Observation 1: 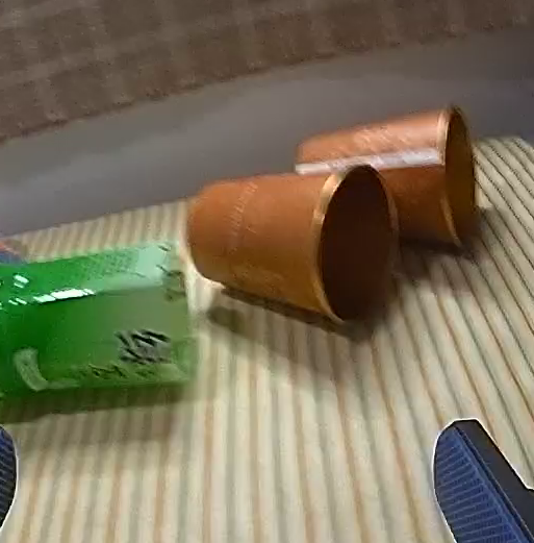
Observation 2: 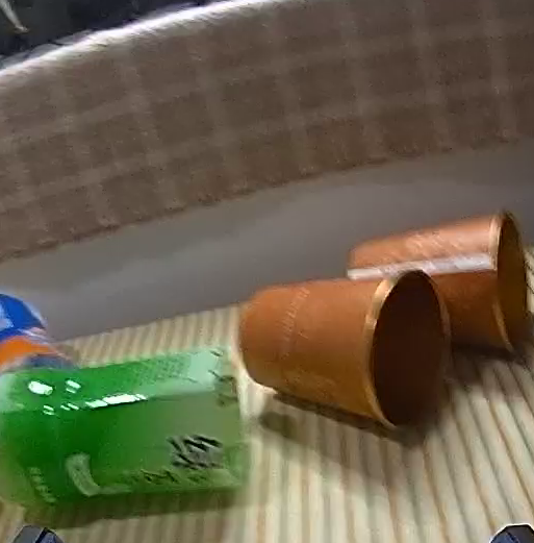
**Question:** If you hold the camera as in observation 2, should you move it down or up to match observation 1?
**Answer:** down

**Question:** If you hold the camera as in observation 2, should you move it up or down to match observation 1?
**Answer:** down

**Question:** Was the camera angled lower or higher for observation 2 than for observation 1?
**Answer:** higher

